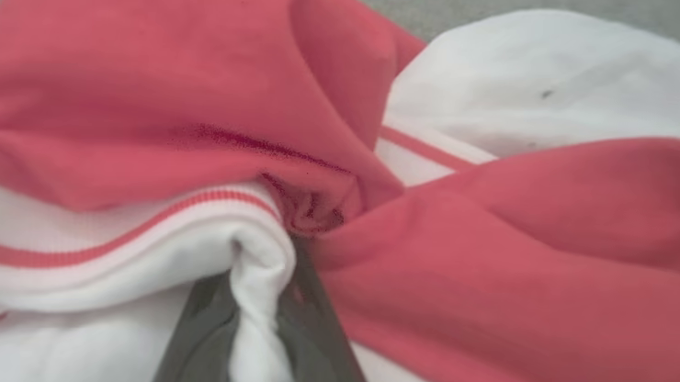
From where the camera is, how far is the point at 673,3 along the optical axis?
0.581 feet

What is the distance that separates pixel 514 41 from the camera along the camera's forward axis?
5.28 inches

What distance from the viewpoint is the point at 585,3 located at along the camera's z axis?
17.1 centimetres

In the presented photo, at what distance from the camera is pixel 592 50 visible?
131mm
